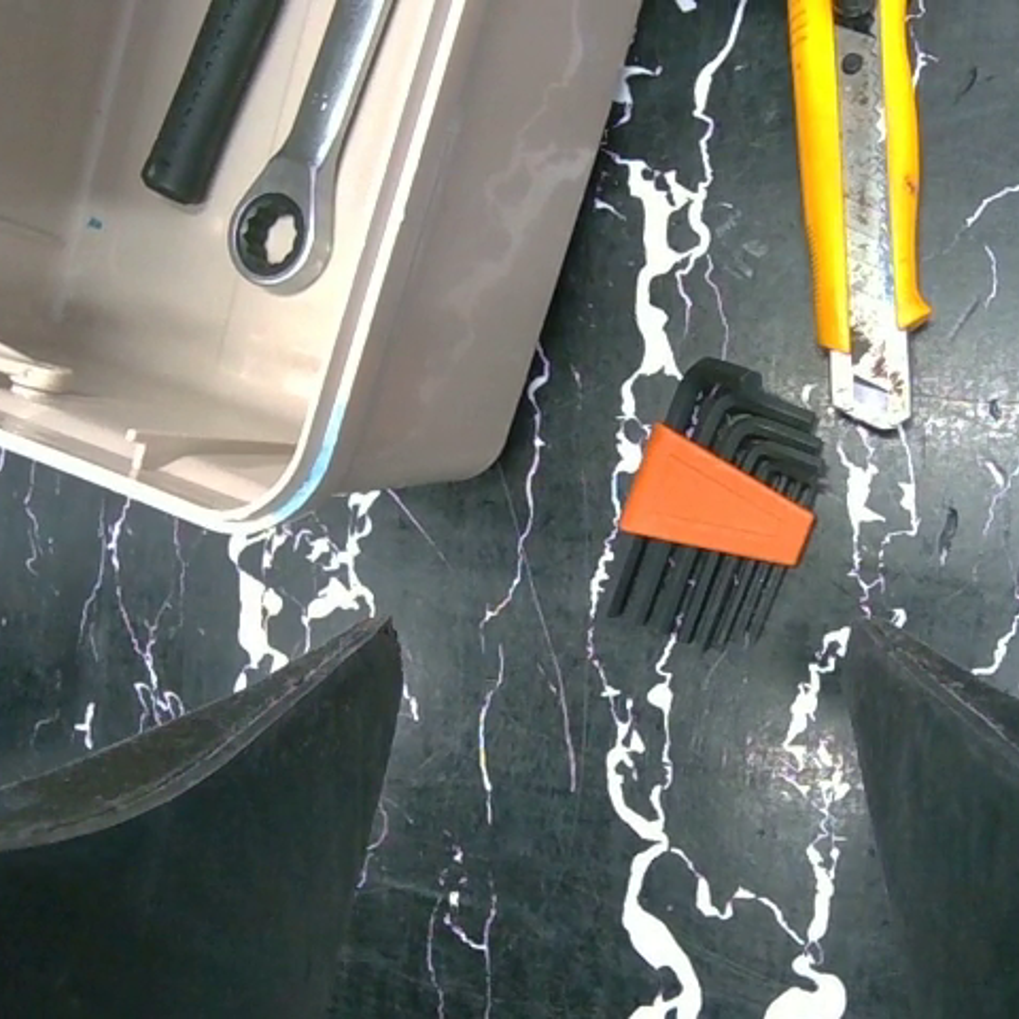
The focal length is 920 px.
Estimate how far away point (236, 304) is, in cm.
30.2
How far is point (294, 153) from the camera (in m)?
0.28
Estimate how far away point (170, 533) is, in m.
0.32
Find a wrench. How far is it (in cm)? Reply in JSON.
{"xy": [289, 200], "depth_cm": 28.6}
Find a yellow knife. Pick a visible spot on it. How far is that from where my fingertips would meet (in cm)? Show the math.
Where the fingertips would meet: at (583, 628), depth ≈ 14.9 cm
Yellow knife: at (852, 54), depth ≈ 23.5 cm
Ahead = object depth - fingertip depth = 23.5 - 14.9 = 8.6 cm
Right of the fingertips ≈ 6.4 cm
Down from the fingertips ≈ -13.7 cm
Total distance = sqrt(ahead^2 + right^2 + down^2) = sqrt(8.6^2 + 6.4^2 + (-13.7)^2) = 17.4 cm
